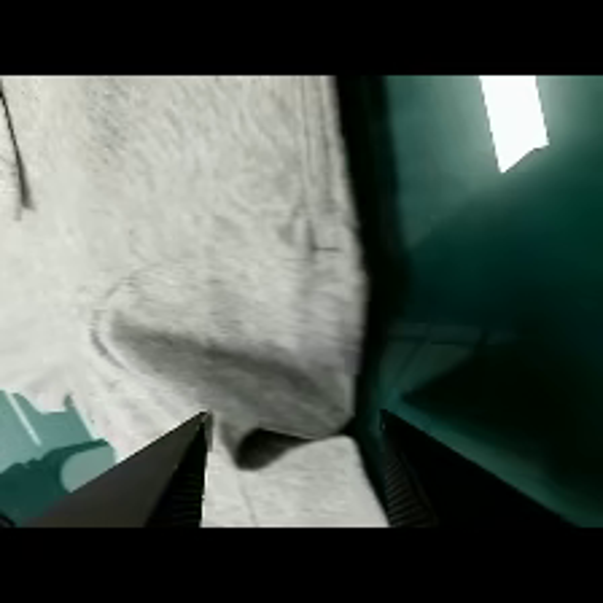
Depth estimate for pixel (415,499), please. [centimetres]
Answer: 13 centimetres, roughly.
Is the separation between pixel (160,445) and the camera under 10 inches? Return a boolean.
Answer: true
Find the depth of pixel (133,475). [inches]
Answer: Estimated at 5 inches.
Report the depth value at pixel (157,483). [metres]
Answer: Pixel (157,483) sits about 0.12 metres away.
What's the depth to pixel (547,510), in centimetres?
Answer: It's 11 centimetres away.
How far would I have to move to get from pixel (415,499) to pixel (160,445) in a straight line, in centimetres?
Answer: approx 6 centimetres
